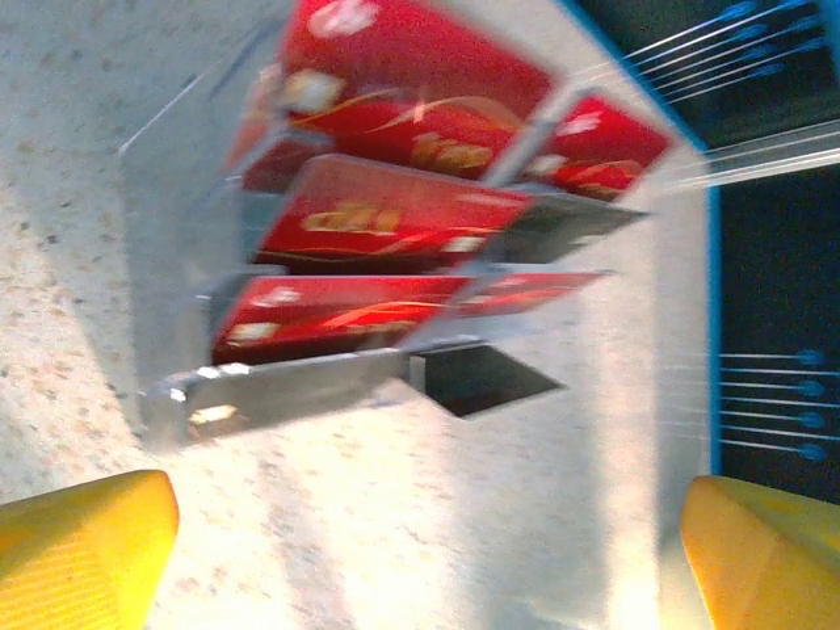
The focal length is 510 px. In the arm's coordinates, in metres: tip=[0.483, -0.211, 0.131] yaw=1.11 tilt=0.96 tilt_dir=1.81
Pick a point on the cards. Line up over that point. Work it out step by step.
Cards: at (395, 211)
Going straight down, the gripper lands at: (173, 434)
Offset right in the picture ≈ 0.027 m
Offset up in the picture ≈ 0.068 m
Picture right, in the arm's axes = (cos(yaw), sin(yaw)) = (cos(1.11), sin(1.11)) = (0.445, 0.896)
Picture up, in the arm's axes = (-sin(yaw), cos(yaw)) = (-0.896, 0.445)
Move = offset right × picture right + offset up × picture up = 0.027 × (0.445, 0.896) + 0.068 × (-0.896, 0.445) = (-0.049, 0.054) m
New position = tip + move = (0.483, -0.211) + (-0.049, 0.054) = (0.434, -0.157) m
Distance to move = √((-0.049)² + 0.054²) = 0.073 m
Lined up to begin with (within 0.02 m)? 0.073 ≥ 0.02, so no
